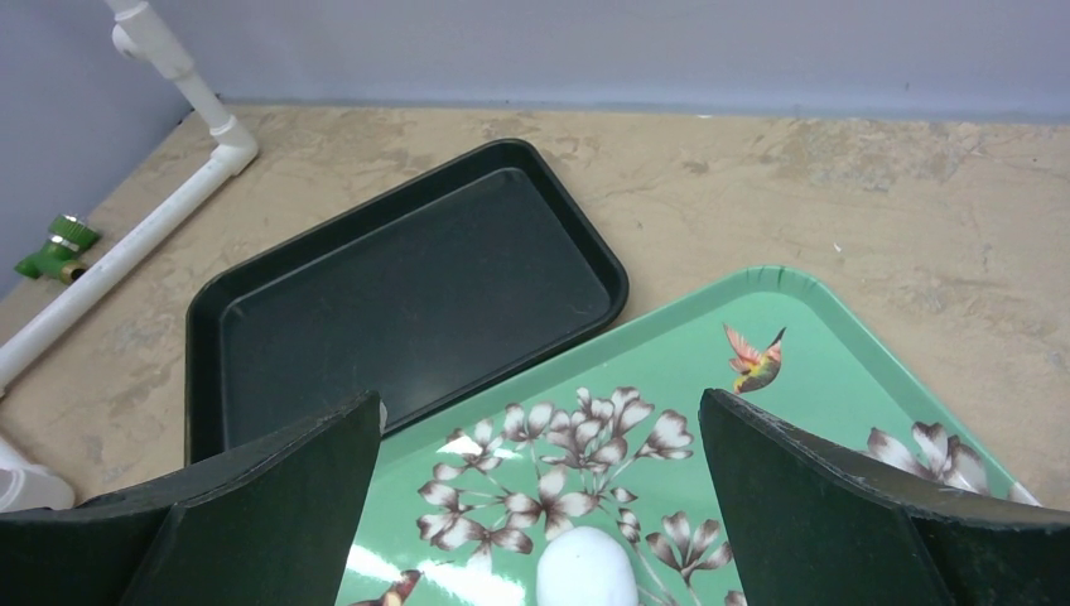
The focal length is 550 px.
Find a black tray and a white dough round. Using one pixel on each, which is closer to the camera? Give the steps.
Black tray: at (425, 296), depth ≈ 45.4 cm
White dough round: at (584, 577), depth ≈ 28.4 cm
Depths: 28.4 < 45.4
Closer: white dough round
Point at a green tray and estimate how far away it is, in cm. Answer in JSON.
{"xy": [492, 479], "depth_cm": 34.8}
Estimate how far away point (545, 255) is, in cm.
44.7
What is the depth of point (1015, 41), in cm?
40.2
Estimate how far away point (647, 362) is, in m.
0.369
